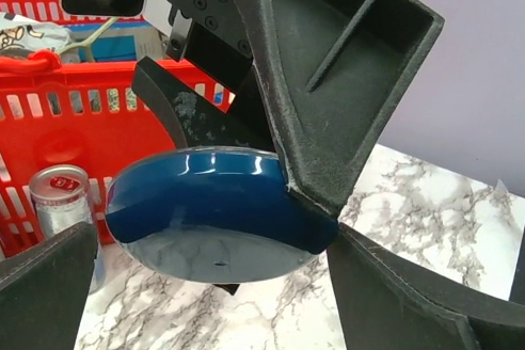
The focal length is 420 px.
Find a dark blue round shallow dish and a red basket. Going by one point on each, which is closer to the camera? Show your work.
Dark blue round shallow dish: at (205, 213), depth ≈ 10.9 cm
Red basket: at (22, 126), depth ≈ 36.1 cm
Depths: 10.9 < 36.1
Answer: dark blue round shallow dish
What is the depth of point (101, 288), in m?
0.448
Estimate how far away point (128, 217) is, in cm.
11.7
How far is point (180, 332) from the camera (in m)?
0.411
